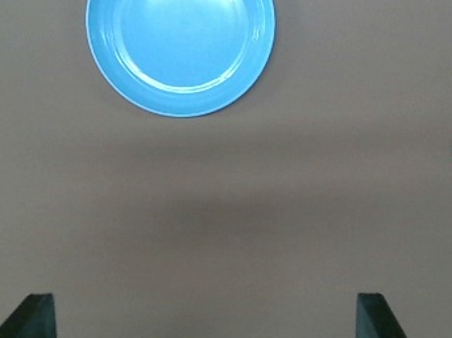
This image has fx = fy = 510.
Prompt: How far forward of the tool tip is the blue plate located at (x=181, y=7), along the tool axis? A rough figure will do. Don't use digits.
Response: Forty centimetres.

Prompt: how about the blue plate located at (x=181, y=7), up or down from the gripper axis in the gripper cam?
Response: Up.

Prompt: sideways move needed to align with the blue plate located at (x=181, y=7)? A rough figure will do. Don't use digits.
Response: Five centimetres to the left.

